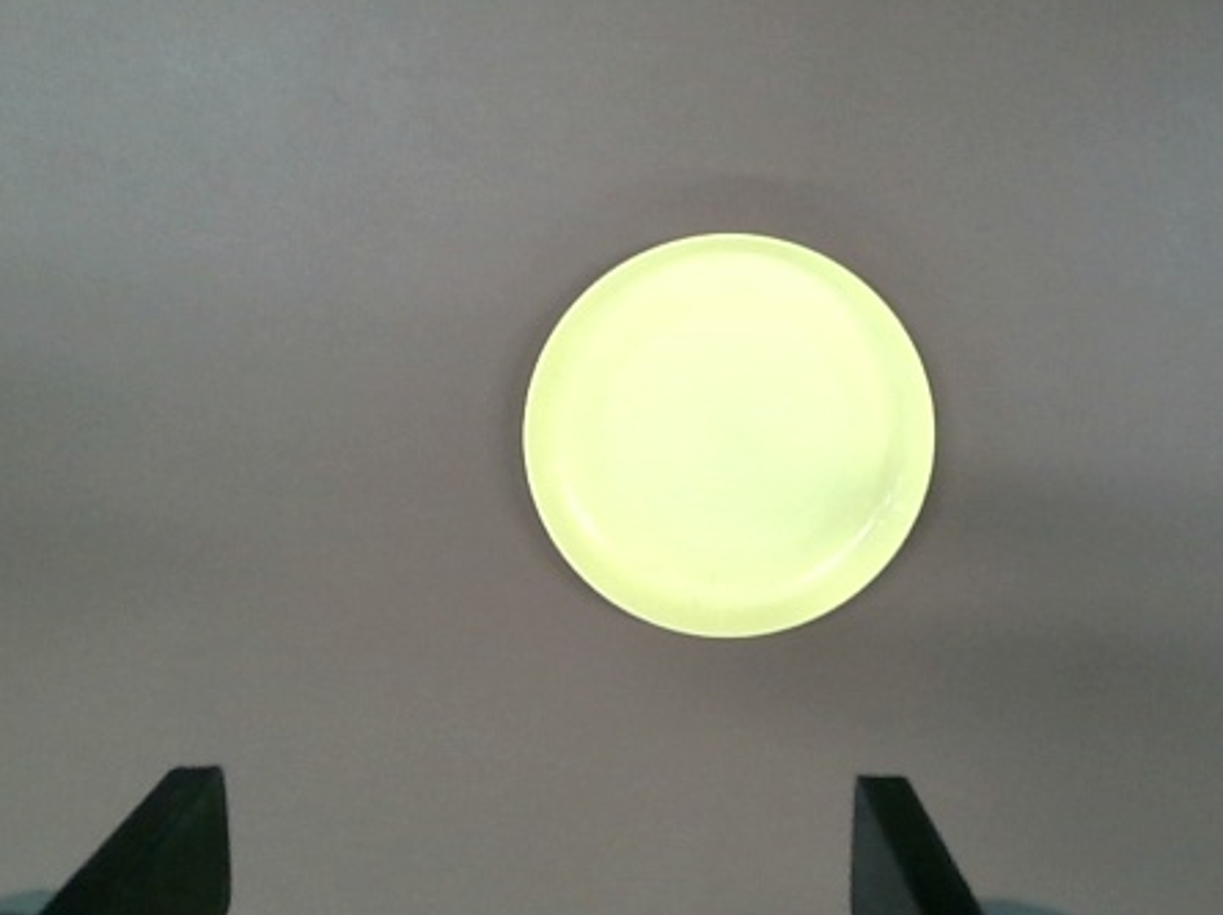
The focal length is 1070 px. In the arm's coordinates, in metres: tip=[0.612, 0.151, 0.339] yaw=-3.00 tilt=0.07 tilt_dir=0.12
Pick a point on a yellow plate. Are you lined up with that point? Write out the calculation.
Yellow plate: pixel (729, 438)
Where the gripper would land: (642, 456)
Offset right in the picture ≈ 0.040 m
Offset up in the picture ≈ 0.008 m
Picture right, in the arm's axes = (cos(yaw), sin(yaw)) = (cos(-3.00), sin(-3.00)) = (-0.990, -0.141)
Picture up, in the arm's axes = (-sin(yaw), cos(yaw)) = (0.141, -0.990)
Move = offset right × picture right + offset up × picture up = 0.040 × (-0.990, -0.141) + 0.008 × (0.141, -0.990) = (-0.038, -0.014) m
New position = tip + move = (0.612, 0.151) + (-0.038, -0.014) = (0.574, 0.137) m
Distance to move = √((-0.038)² + (-0.014)²) = 0.040 m
Lined up (within 0.02 m)? 0.040 ≥ 0.02, so no
